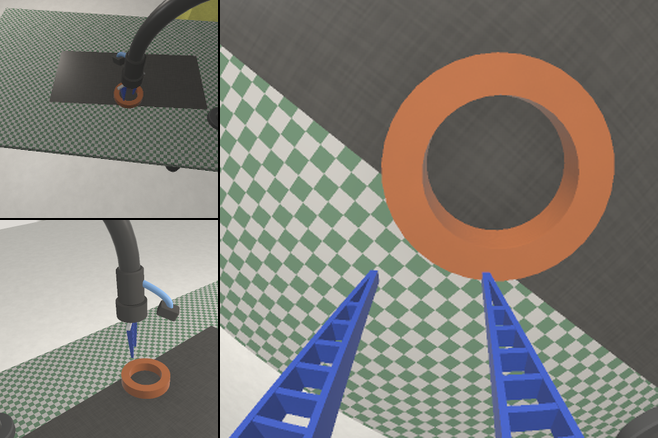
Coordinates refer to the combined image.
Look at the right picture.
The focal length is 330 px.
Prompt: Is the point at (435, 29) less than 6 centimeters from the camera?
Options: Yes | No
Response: No

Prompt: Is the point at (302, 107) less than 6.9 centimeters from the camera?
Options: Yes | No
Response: No

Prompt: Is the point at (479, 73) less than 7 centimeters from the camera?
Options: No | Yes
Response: No

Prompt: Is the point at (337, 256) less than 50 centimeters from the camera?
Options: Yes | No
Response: Yes

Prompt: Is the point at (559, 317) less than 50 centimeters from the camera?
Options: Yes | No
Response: Yes

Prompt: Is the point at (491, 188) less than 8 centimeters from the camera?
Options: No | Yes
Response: No

